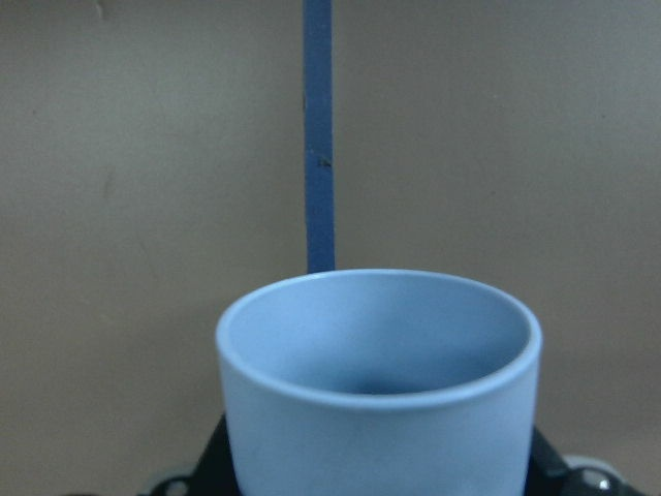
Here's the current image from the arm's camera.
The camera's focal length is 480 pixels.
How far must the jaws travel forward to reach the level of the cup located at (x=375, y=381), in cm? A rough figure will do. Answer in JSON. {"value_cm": 1}
